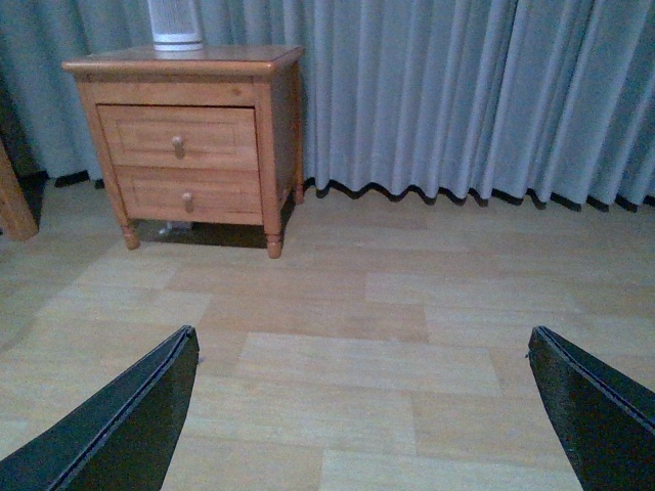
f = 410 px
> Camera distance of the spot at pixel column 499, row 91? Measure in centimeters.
The depth is 120.6 centimeters.
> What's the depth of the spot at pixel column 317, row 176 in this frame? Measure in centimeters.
Around 142.6 centimeters.
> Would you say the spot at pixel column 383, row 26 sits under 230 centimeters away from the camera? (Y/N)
Y
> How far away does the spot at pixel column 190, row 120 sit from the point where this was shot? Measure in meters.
It's 0.920 meters away.
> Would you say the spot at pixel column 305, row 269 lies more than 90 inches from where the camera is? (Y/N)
N
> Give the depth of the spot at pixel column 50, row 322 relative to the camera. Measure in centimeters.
91.9 centimeters from the camera.
